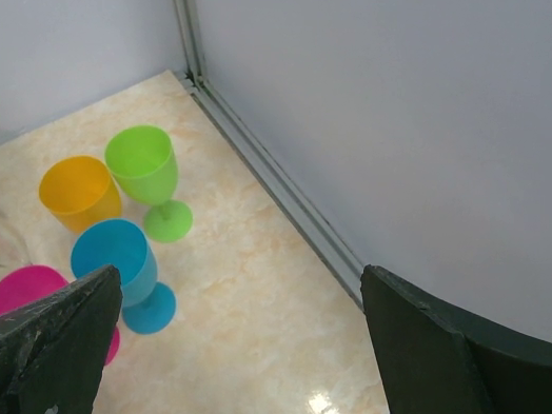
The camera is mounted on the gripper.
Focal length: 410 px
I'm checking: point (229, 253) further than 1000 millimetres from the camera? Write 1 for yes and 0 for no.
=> 0
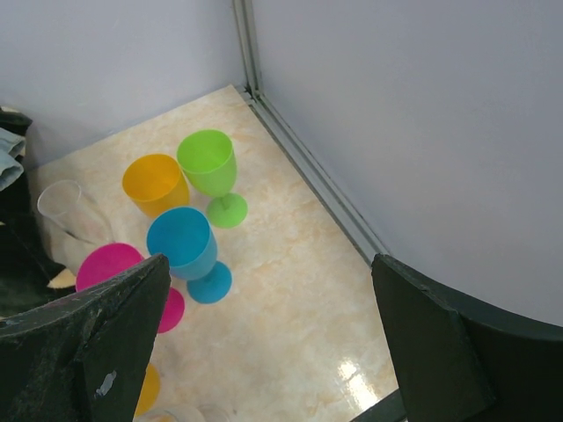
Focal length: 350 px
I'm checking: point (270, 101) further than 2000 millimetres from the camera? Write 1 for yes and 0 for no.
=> 0
